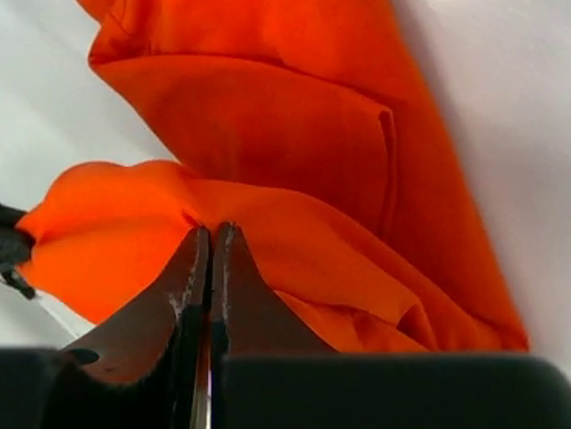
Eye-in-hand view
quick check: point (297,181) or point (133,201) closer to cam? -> point (133,201)
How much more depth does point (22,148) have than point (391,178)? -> 0.209 metres
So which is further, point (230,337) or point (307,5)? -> point (307,5)
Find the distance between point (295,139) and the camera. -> 0.257 metres
